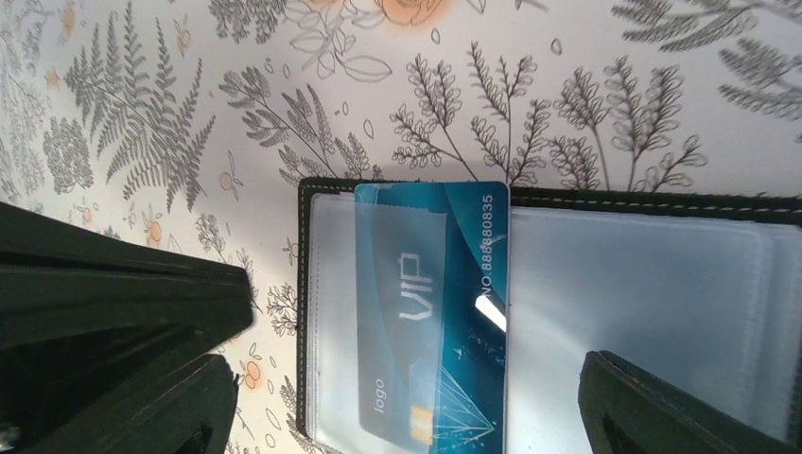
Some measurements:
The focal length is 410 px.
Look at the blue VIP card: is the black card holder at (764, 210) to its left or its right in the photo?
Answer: Right
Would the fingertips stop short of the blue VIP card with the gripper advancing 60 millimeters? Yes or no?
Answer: No
